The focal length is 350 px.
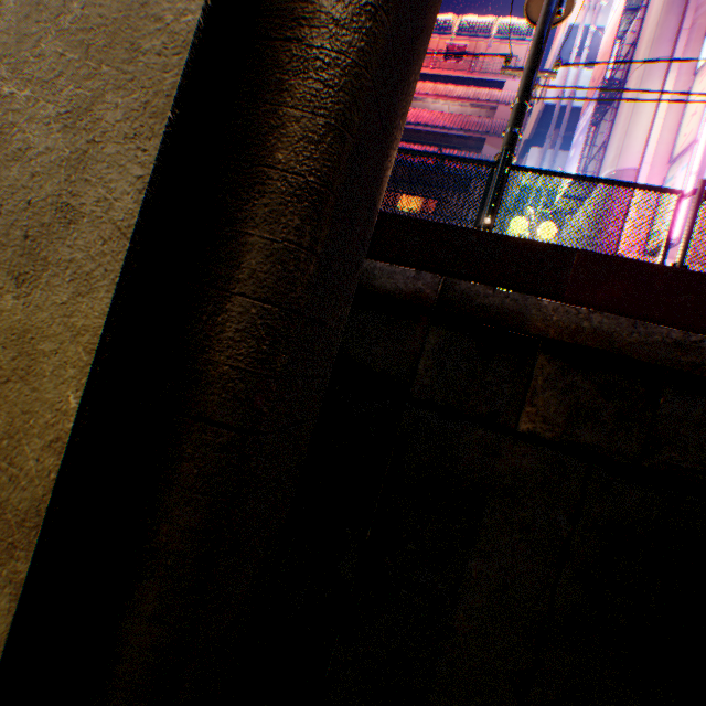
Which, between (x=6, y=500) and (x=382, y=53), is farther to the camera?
(x=382, y=53)

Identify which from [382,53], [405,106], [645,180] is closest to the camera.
[382,53]

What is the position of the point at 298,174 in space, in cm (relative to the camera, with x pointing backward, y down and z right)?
(-215, -109, -33)

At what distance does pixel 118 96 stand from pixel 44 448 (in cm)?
197

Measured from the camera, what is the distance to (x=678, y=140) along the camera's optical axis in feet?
41.5

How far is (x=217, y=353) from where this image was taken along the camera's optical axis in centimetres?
214

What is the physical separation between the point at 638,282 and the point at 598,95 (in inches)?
669

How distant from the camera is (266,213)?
2.15 meters

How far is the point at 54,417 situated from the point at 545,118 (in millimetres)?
27157

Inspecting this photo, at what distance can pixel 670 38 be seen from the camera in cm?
1357

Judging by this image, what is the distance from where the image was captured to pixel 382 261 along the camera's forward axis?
4.54m

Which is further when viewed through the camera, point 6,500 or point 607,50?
point 607,50

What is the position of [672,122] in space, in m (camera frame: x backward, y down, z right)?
(-13.34, -8.69, 12.06)

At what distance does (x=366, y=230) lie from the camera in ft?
10.2

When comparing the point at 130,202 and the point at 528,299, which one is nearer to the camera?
the point at 130,202

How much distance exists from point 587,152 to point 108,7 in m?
21.9

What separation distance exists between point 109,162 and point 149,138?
27 cm

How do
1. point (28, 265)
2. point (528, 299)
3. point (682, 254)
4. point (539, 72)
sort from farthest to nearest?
point (539, 72) > point (682, 254) > point (528, 299) > point (28, 265)

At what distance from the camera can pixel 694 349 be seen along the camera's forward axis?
11.2ft

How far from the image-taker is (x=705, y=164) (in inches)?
502

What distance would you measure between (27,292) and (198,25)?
1.74 meters

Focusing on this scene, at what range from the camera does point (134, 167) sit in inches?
75.0

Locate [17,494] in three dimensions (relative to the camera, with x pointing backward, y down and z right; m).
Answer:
(-1.90, 0.76, -1.81)
